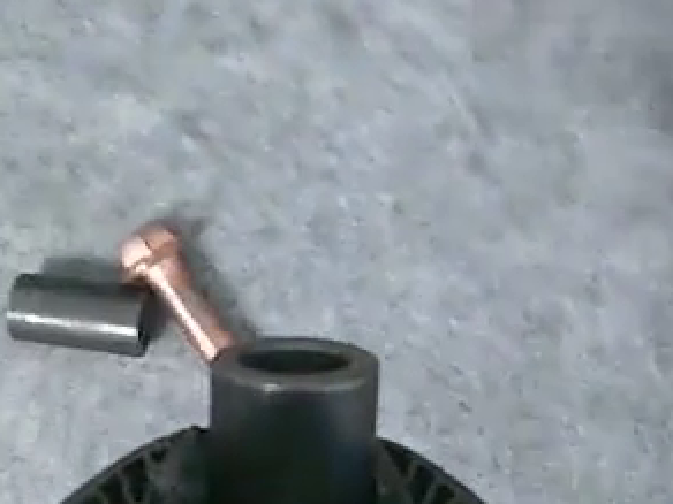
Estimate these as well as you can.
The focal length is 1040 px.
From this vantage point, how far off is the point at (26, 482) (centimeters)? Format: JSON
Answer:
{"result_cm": 28.0}
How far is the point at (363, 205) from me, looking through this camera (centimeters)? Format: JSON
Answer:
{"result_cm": 27.0}
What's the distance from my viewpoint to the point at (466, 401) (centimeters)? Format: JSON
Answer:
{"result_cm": 26.9}
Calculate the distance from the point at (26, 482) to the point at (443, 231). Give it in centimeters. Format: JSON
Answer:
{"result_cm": 13.1}
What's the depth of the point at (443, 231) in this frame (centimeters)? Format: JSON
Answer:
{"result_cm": 26.9}
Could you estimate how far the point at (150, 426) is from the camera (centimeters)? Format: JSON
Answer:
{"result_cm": 27.7}
